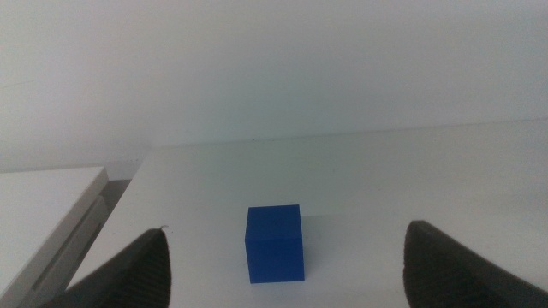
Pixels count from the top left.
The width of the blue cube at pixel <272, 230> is 4.8cm.
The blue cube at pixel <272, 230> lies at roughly 34.6cm from the camera.
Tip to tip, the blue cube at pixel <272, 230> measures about 7.0cm.
